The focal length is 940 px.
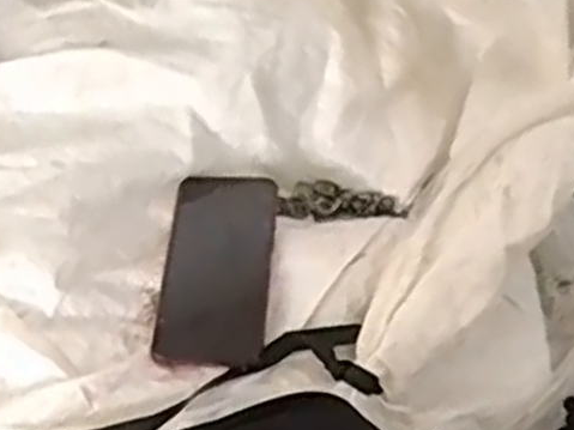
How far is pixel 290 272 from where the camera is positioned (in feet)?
2.238

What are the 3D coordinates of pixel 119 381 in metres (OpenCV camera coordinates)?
(-0.114, 0.113, 0.636)

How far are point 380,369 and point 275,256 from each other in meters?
0.121

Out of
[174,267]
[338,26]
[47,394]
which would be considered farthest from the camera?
[338,26]

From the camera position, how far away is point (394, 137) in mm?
758

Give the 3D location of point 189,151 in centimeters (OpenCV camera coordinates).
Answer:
(-7.9, -5.1, 76.3)

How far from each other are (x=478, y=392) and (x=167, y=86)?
0.336 meters

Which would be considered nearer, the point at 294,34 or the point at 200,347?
the point at 200,347

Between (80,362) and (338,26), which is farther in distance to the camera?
(338,26)

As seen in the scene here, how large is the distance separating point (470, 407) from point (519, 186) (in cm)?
15.7

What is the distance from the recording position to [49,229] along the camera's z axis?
0.681 m

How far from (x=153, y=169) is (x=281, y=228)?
108mm

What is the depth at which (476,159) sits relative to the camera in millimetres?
645

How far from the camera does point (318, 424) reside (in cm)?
39.4

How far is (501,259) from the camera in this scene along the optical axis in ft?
2.062

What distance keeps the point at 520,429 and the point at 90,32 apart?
17.79 inches

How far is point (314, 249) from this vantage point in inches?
27.44

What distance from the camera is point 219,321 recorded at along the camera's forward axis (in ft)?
2.174

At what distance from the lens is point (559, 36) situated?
2.171 feet

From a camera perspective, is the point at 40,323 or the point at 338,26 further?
the point at 338,26

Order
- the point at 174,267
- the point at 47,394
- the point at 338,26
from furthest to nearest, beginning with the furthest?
the point at 338,26 → the point at 174,267 → the point at 47,394

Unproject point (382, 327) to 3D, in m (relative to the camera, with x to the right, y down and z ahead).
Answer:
(0.064, 0.075, 0.632)

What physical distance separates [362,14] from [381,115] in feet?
0.293
